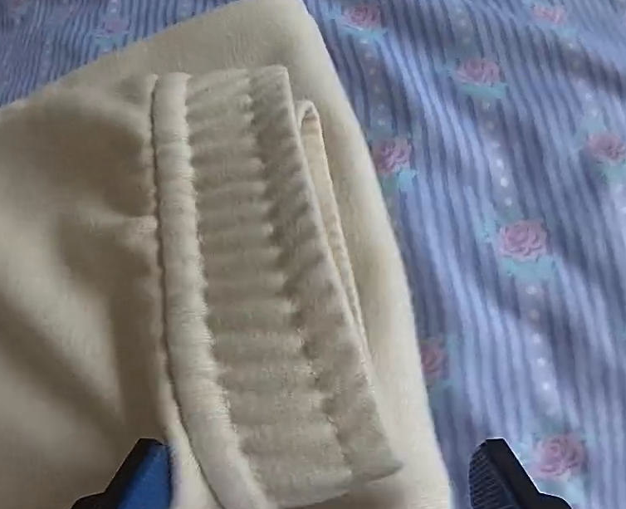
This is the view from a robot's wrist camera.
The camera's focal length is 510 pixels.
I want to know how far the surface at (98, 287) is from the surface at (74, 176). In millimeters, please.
A string stretched from the surface at (98, 287) to the surface at (74, 176) would measure 49 mm.

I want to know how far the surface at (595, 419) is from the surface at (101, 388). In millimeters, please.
A string stretched from the surface at (595, 419) to the surface at (101, 388) would measure 173 mm.

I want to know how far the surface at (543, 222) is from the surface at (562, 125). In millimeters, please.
A string stretched from the surface at (543, 222) to the surface at (562, 125) would measure 50 mm.

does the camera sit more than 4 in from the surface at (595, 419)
yes

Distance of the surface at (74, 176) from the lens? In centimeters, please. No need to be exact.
In camera coordinates, the surface at (74, 176) has a depth of 18 cm.

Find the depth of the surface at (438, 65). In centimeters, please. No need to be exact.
From the viewpoint of this photo, the surface at (438, 65) is 23 cm away.

